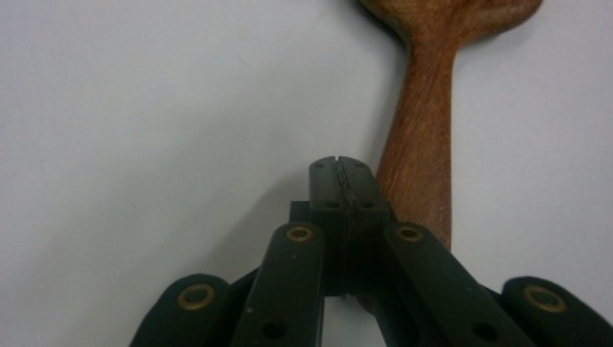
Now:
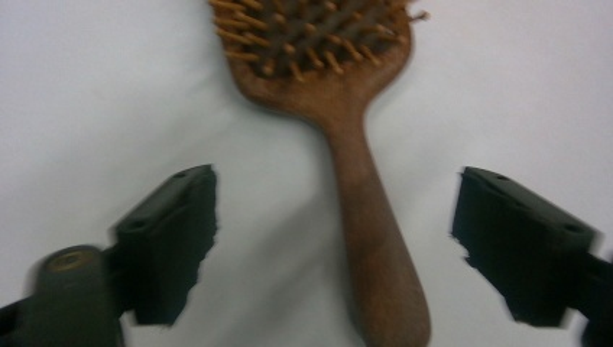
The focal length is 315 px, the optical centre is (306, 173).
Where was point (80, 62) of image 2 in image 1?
[225, 34]
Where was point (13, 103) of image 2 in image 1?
[161, 79]
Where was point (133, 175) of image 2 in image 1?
[292, 141]
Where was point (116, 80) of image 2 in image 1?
[263, 47]
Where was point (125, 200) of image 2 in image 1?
[285, 169]
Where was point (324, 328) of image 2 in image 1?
hidden
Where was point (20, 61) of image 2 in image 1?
[167, 39]
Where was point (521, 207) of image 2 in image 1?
on the gripper
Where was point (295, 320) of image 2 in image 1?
hidden
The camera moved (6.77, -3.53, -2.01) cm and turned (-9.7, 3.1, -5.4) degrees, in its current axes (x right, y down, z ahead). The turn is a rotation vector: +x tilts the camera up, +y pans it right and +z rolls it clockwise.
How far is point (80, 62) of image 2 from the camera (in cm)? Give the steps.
Same point in image 1: (225, 34)
Lens distortion: small
With the camera's turn undone = (225, 34) rotated by (9.7, -3.1, 5.4) degrees = (215, -47)
Shift in x = 215 − 80 = 135 px
Pixels from centre = 215 − 306 = -91 px
Depth = (focal length × move right − pixels from centre × move ahead) / shift = (315 × 6.77 − (-91) × (-2.01)) / 135 = (2132.55 − 182.91) / 135 = 1949.64 / 135 = 14.4 cm
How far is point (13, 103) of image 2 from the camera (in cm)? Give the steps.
Same point in image 1: (161, 79)
Lens distortion: small
With the camera's turn undone = (161, 79) rotated by (9.7, -3.1, 5.4) degrees = (141, -2)
Shift in x = 141 − 13 = 128 px
Pixels from centre = 141 − 306 = -165 px
Depth = (focal length × move right − pixels from centre × move ahead) / shift = (315 × 6.77 − (-165) × (-2.01)) / 128 = (2132.55 − 331.65) / 128 = 1800.9 / 128 = 14.1 cm
